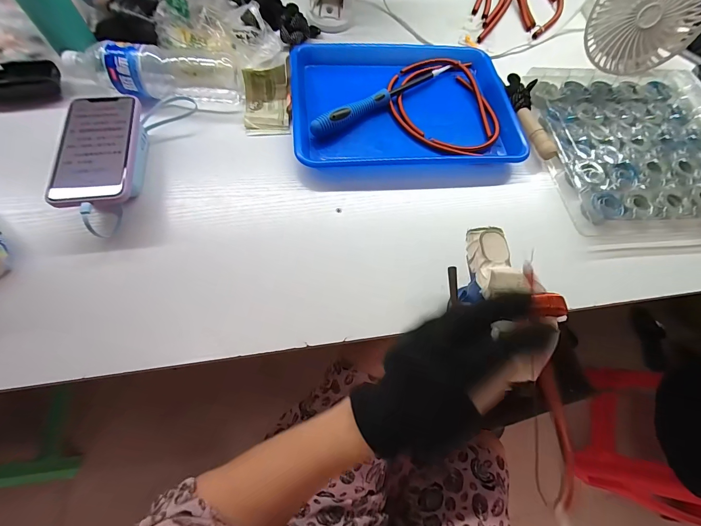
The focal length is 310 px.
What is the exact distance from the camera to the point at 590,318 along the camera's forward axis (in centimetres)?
113.2

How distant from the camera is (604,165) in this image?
1.471 feet

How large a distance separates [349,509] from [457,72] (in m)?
0.670

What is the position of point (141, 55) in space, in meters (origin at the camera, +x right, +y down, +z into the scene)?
(-0.283, -0.281, 0.419)

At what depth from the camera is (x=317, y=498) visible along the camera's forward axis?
0.384 meters

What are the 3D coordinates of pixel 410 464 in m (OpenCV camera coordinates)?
(0.121, 0.404, 0.618)

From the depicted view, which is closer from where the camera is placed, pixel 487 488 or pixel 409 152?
pixel 409 152

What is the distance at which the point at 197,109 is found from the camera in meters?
0.451

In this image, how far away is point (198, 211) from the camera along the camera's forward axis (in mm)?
394

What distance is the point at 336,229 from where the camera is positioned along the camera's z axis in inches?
16.27

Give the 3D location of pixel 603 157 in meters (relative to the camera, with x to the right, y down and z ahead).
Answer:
(0.367, -0.154, 0.449)

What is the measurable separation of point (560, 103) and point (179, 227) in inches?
23.93

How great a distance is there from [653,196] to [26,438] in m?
1.285

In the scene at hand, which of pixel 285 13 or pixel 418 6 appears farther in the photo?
pixel 418 6

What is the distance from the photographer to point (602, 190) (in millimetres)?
425

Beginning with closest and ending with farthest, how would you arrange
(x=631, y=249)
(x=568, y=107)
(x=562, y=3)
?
(x=631, y=249) → (x=568, y=107) → (x=562, y=3)

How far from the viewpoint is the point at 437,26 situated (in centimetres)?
60.1

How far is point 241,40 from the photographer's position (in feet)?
1.628

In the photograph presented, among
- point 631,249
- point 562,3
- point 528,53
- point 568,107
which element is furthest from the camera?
point 562,3

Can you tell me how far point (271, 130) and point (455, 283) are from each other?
1.117 ft

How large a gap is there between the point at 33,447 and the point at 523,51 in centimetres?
137.8

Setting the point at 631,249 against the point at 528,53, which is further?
the point at 528,53

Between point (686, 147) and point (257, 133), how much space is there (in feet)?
2.138
